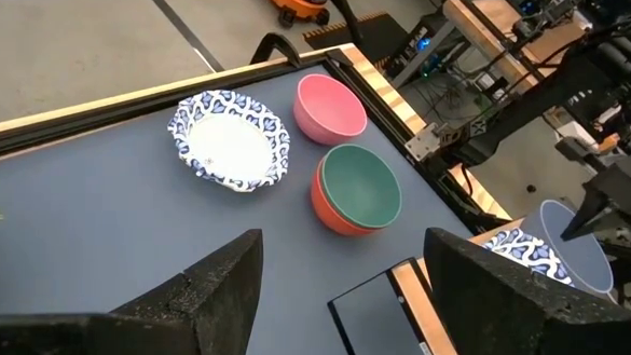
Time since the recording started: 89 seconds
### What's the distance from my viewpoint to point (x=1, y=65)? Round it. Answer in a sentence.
The camera is 134 cm from point (x=1, y=65).

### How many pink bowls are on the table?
There is one pink bowl on the table.

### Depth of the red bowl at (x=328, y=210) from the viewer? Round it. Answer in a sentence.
The red bowl at (x=328, y=210) sits about 54 cm away.

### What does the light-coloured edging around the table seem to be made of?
It seems to be made of wood.

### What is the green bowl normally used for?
Holding or serving food.

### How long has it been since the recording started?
89 seconds.

